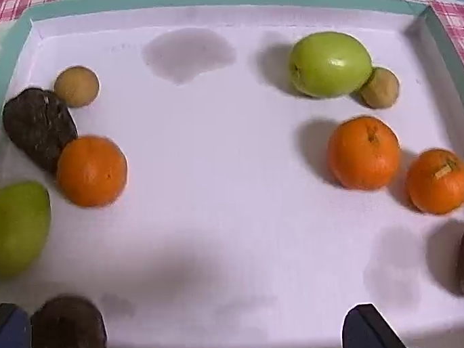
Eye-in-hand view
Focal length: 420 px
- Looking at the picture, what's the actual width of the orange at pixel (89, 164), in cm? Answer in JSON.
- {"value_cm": 3.4}
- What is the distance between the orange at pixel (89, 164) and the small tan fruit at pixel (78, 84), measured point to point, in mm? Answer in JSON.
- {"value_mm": 65}
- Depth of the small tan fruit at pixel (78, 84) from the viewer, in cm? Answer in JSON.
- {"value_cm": 23.0}
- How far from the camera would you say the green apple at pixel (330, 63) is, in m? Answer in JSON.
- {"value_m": 0.209}
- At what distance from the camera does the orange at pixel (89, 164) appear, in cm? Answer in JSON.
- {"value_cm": 19.1}
